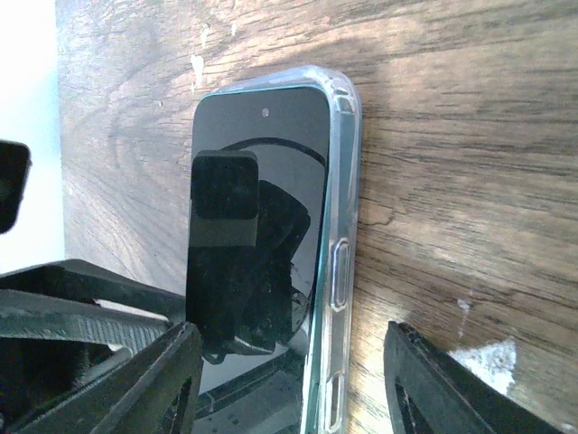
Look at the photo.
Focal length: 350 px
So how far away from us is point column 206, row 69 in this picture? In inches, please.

That's 6.4 inches.

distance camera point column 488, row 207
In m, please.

It's 0.077 meters away.

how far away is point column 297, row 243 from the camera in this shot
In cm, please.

Looks like 9.9 centimeters.

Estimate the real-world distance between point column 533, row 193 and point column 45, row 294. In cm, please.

My estimate is 19.5 centimeters.

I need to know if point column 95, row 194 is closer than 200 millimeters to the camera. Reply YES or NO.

NO

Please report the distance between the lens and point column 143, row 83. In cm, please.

22.0 centimeters or so.

